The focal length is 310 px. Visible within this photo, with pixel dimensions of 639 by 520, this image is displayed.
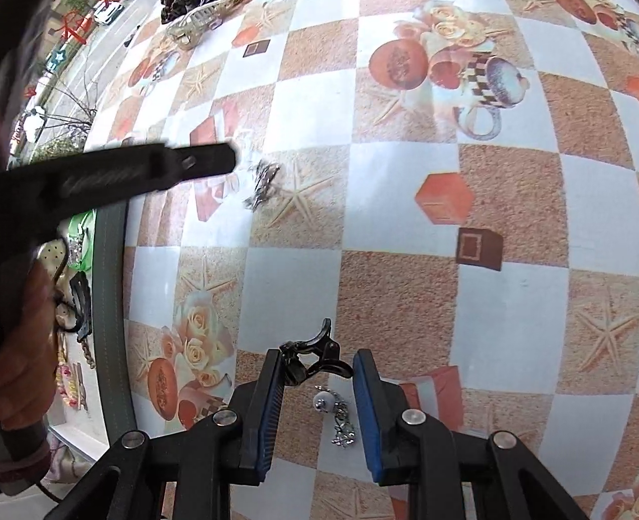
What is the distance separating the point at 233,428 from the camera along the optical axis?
0.068m

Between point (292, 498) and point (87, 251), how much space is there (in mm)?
291

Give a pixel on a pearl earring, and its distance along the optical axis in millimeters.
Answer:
(333, 414), 160 millimeters

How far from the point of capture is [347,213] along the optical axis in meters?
0.175

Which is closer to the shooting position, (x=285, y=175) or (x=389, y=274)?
(x=389, y=274)

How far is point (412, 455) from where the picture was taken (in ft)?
0.202

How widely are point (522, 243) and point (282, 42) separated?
0.243m

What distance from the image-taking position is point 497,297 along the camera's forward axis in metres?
0.138

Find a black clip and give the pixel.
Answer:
(313, 354)

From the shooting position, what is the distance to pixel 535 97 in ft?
0.457

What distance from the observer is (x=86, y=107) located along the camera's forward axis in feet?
9.847

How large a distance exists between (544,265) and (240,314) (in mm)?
183

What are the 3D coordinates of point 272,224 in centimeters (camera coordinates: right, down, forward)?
(-3.0, -2.3, 19.3)

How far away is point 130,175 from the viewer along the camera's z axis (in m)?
0.076

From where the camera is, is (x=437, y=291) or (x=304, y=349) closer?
(x=304, y=349)

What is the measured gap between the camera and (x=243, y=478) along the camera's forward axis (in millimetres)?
58

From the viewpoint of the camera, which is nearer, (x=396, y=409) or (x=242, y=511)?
(x=396, y=409)

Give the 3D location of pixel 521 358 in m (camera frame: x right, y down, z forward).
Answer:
(0.104, 0.048, 0.127)

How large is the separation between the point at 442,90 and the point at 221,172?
0.473 ft
